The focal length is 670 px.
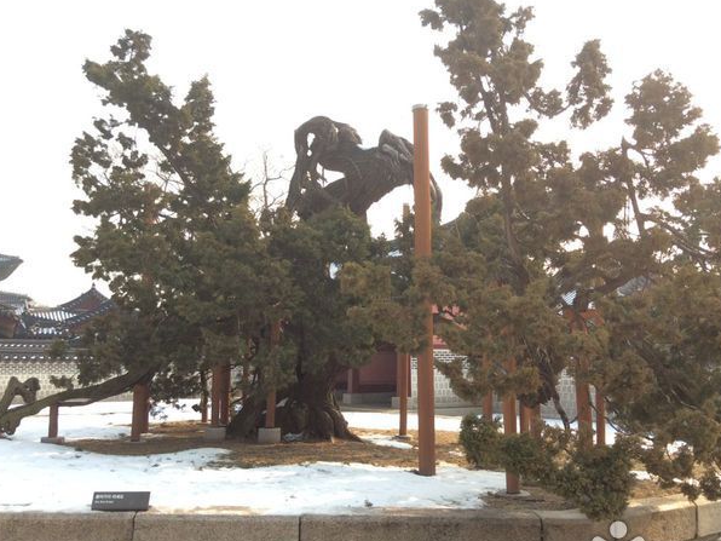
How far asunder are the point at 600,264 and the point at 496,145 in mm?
1557

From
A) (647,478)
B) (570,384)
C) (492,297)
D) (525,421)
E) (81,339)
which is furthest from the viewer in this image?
(570,384)

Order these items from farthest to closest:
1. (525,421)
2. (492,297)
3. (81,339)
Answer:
(81,339) > (525,421) > (492,297)

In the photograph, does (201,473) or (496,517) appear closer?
(496,517)

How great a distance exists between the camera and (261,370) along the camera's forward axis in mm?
10038

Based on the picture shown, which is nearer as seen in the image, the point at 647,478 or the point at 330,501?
the point at 330,501

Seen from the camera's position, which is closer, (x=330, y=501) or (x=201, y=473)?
(x=330, y=501)

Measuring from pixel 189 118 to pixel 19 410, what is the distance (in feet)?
17.8

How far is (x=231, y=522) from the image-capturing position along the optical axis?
5357 millimetres

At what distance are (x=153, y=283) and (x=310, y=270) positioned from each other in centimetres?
235

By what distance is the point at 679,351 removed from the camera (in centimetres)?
598

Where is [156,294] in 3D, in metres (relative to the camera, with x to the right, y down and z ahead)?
(-3.07, 0.37, 10.08)

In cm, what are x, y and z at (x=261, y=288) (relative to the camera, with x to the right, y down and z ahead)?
(-136, 25, 924)

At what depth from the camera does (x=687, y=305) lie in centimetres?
524

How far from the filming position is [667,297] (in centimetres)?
528

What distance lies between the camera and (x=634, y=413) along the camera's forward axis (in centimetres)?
595

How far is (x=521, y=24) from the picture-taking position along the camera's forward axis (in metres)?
6.60

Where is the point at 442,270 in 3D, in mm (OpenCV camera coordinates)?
(795, 1, 6477)

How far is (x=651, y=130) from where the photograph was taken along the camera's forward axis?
20.1 ft

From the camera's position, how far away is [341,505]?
19.2 ft

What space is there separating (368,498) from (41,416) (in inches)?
482

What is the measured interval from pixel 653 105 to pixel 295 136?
661cm

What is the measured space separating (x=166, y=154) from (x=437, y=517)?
7.79 m
